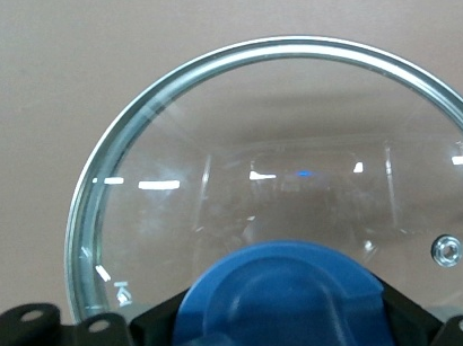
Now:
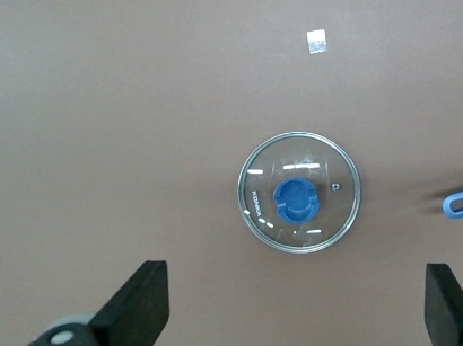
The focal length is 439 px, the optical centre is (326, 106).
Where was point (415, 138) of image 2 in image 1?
hidden
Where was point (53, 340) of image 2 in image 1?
on the gripper
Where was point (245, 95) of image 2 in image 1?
[166, 53]
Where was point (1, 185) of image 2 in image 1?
out of view
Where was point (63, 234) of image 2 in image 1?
out of view
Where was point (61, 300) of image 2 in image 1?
out of view
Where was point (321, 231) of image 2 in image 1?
hidden
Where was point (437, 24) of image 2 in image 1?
out of view
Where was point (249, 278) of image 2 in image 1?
hidden
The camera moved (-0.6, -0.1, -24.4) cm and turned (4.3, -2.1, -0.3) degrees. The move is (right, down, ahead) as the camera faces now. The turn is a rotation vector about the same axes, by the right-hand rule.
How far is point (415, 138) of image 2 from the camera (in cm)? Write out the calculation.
Match in image 1: hidden, so can't triangulate
Depth ≈ 61.1 cm
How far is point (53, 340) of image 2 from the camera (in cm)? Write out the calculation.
Match in image 1: it moves with the camera, so can't triangulate
Depth ≈ 10.2 cm
